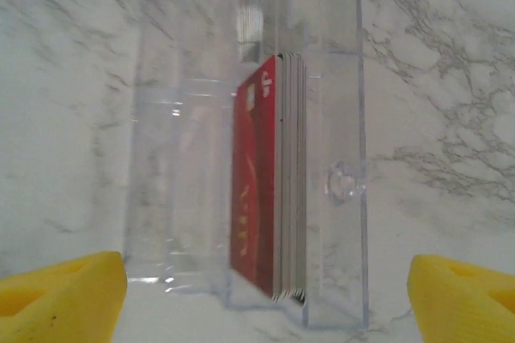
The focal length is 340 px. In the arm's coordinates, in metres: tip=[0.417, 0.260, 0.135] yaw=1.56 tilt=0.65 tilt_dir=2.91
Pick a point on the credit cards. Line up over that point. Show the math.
Credit cards: pixel (287, 179)
Where the gripper would land: (252, 254)
Error right in the picture ≈ 0.011 m
Error up in the picture ≈ 0.027 m
Picture right, in the arm's axes = (cos(yaw), sin(yaw)) = (cos(1.56), sin(1.56)) = (0.011, 1.000)
Picture up, in the arm's axes = (-sin(yaw), cos(yaw)) = (-1.000, 0.011)
Move = error right · picture right + error up · picture up = 0.011 · (0.011, 1.000) + 0.027 · (-1.000, 0.011) = (-0.027, 0.011) m
New position = tip + move = (0.417, 0.260) + (-0.027, 0.011) = (0.390, 0.271) m
Length of the move = √((-0.027)² + 0.011²) = 0.029 m
Lined up before the move (within 0.02 m)? 0.029 ≥ 0.02, so no
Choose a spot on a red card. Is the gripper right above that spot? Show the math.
Red card: pixel (257, 179)
Where the gripper would land: (252, 254)
Error right in the picture ≈ 0.002 m
Error up in the picture ≈ 0.028 m
Picture right, in the arm's axes = (cos(yaw), sin(yaw)) = (cos(1.56), sin(1.56)) = (0.011, 1.000)
Picture up, in the arm's axes = (-sin(yaw), cos(yaw)) = (-1.000, 0.011)
Move = error right · picture right + error up · picture up = 0.002 · (0.011, 1.000) + 0.028 · (-1.000, 0.011) = (-0.028, 0.002) m
New position = tip + move = (0.417, 0.260) + (-0.028, 0.002) = (0.389, 0.262) m
Length of the move = √((-0.028)² + 0.002²) = 0.028 m
Lined up (within 0.02 m)? 0.028 ≥ 0.02, so no
